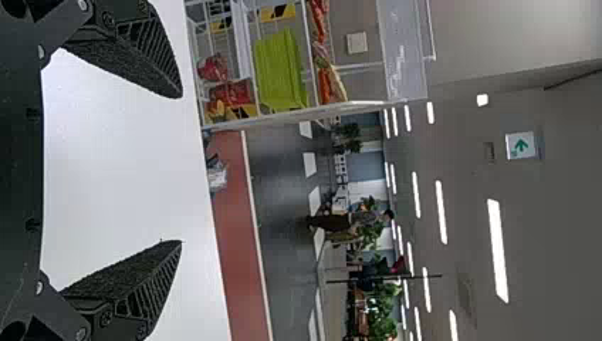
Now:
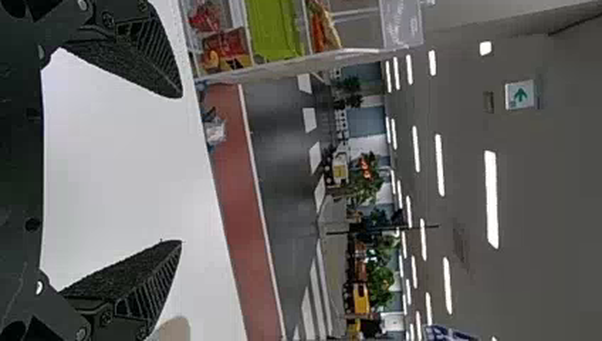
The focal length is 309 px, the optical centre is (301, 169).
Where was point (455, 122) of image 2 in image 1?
[455, 170]
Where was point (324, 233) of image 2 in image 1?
[323, 281]
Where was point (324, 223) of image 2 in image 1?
[323, 270]
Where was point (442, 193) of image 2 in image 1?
[444, 241]
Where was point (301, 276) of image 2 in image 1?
[299, 328]
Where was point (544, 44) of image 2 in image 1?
[540, 98]
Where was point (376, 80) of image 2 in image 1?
[375, 126]
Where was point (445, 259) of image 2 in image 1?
[450, 312]
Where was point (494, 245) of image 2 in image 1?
[504, 298]
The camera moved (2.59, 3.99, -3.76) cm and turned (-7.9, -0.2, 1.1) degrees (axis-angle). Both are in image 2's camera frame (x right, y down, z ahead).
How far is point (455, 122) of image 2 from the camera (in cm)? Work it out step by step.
Same point in image 1: (455, 170)
Lens distortion: small
Without the rotation = (455, 170) rotated by (7.9, 0.2, -1.1) degrees = (457, 124)
Disparity in x = 457 − 455 = 2 px, too small to triangulate
Depth by eye ≈ 510.0 cm
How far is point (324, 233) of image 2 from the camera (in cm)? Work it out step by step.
Same point in image 1: (323, 281)
Lens distortion: small
Without the rotation = (323, 281) rotated by (7.9, 0.2, -1.1) degrees = (325, 234)
Disparity in x = 325 − 324 = 1 px, too small to triangulate
Depth by eye ≈ 710.4 cm
